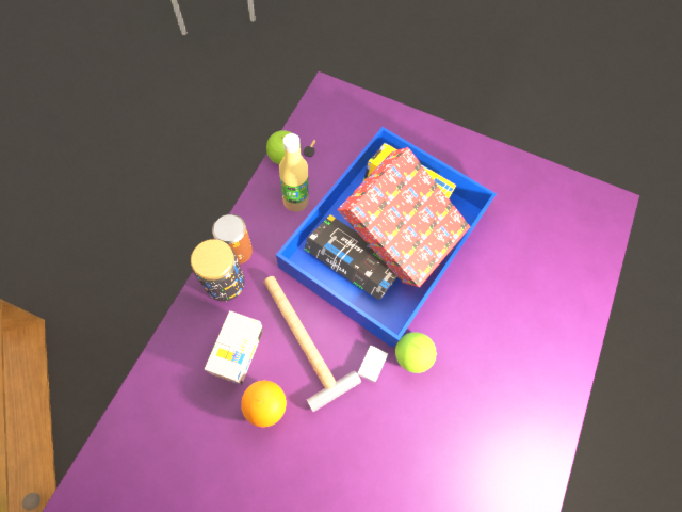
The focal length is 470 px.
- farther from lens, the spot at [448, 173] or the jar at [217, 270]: the spot at [448, 173]
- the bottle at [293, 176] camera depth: 94.7 cm
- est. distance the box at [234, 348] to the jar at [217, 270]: 15.2 cm
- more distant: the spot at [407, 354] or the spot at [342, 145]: the spot at [342, 145]
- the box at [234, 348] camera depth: 88.3 cm
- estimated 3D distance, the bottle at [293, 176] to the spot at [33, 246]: 164.1 cm
